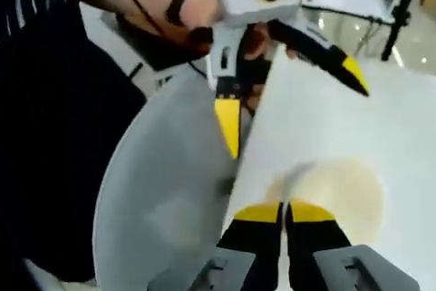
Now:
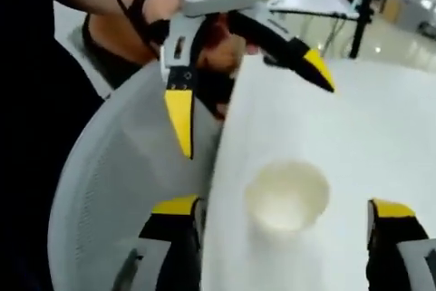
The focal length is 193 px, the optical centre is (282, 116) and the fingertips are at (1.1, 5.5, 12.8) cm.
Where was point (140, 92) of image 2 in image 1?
[181, 93]
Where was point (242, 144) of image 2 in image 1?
[272, 139]
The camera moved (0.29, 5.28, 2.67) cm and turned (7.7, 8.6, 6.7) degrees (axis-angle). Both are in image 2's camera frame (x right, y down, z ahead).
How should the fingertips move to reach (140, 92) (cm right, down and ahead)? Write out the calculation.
Same point in image 1: (181, 93)
Lens distortion: too large to triangulate
Depth by eye ≈ 20.4 cm
Right of the camera ≈ -18.9 cm
Down from the camera ≈ -3.1 cm
Offset = (right, down, depth) - fingertips = (-18.9, -3.1, 20.4) - (1.1, 5.5, 12.8) = (-20.0, -8.6, 7.6) cm
If I closed now, would that point be between the fingertips? no
